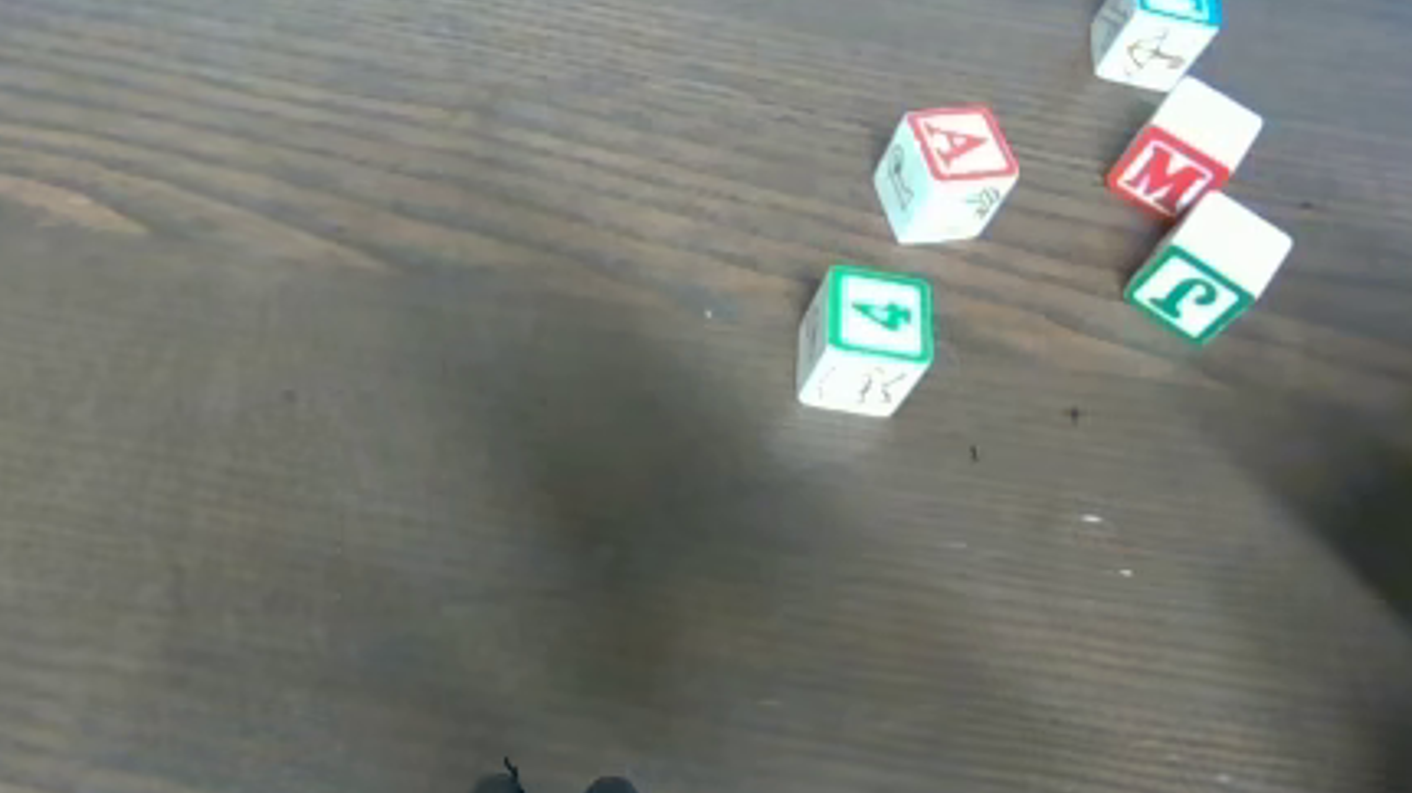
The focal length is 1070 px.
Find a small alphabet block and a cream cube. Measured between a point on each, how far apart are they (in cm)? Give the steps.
Small alphabet block: pixel (945, 172), depth: about 32.6 cm
Cream cube: pixel (1207, 276), depth: about 32.4 cm
Offset across the image: about 8.6 cm
Depth offset = 32.6 - 32.4 = 0.2 cm
Straight-line distance = sqrt(offset across the image^2 + depth offset^2) = sqrt(8.6^2 + 0.2^2) = 8.6 cm
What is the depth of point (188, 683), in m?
0.265
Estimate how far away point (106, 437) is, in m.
0.293
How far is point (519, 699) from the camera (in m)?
0.272
